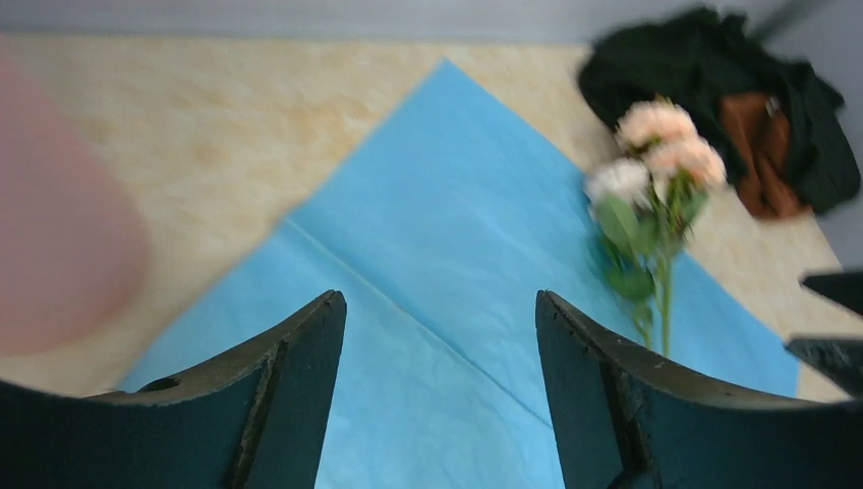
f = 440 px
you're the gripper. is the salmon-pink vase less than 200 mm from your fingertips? no
